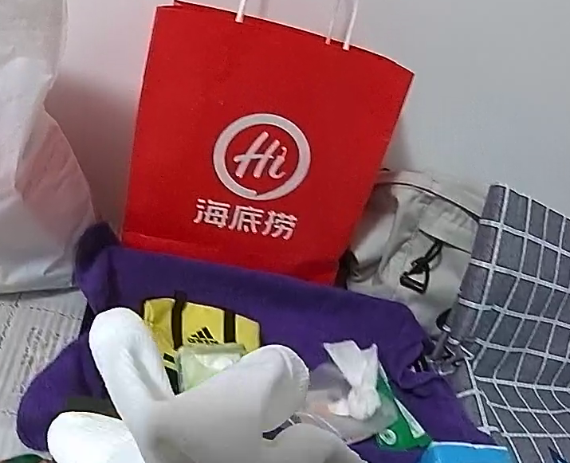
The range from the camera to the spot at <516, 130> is 23.9 in.
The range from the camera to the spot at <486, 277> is 18.6 in.
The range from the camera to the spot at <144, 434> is 3.4 in.
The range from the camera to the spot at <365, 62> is 16.3 in.
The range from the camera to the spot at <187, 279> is 18.7 in.
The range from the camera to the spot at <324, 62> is 16.1 in.
